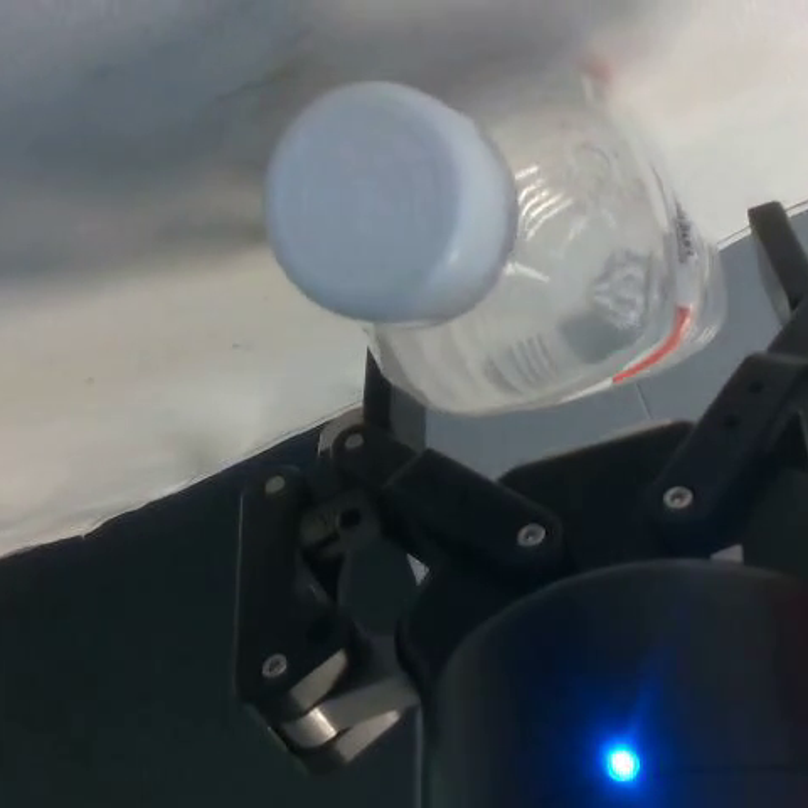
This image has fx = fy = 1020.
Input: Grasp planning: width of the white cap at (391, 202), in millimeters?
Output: Around 35 millimeters, I'd say.
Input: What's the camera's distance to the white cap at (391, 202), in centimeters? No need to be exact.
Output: I'd estimate 14 centimeters.
